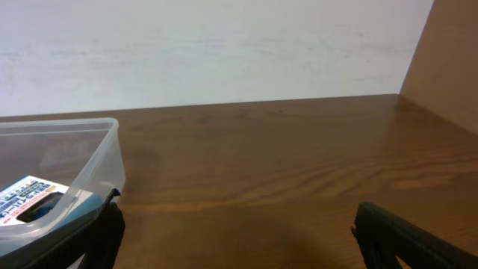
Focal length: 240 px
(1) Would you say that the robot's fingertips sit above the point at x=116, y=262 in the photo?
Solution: Yes.
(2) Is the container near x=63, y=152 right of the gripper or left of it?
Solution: Left.
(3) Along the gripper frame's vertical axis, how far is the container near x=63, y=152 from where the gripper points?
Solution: Down: 0.104 m.
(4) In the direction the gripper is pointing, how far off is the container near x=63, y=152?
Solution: 0.243 m.
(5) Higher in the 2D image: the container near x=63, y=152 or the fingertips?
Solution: The container near x=63, y=152.
